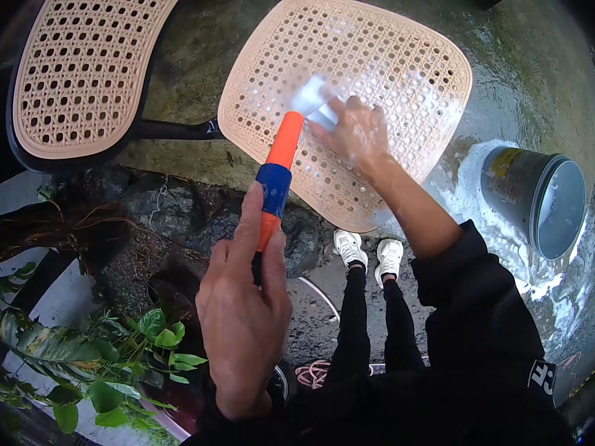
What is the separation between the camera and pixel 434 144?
0.300 meters

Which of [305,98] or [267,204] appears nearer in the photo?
[267,204]

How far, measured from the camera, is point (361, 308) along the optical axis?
0.726 meters

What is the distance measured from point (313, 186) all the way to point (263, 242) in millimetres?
211

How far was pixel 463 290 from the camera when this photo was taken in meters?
0.170

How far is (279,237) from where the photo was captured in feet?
0.558

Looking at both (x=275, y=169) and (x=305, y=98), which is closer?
(x=275, y=169)

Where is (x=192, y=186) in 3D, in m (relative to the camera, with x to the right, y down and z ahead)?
(-0.474, -0.167, 0.946)

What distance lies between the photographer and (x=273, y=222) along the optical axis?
0.175m

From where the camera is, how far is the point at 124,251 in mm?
1313

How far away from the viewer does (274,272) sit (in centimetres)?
15.6

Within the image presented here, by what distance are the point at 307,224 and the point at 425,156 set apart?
534 millimetres

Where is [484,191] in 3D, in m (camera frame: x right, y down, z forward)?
(0.709, -0.128, 0.646)

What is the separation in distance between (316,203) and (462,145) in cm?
67.7

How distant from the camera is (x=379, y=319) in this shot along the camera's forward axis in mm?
1101

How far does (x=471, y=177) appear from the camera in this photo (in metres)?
0.661

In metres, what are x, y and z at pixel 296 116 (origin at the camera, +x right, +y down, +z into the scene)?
(-0.001, -0.107, 0.211)

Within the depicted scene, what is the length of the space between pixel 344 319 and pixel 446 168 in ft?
2.111

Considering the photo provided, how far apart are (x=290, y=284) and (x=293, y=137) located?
3.292 ft

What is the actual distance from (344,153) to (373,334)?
1196 mm
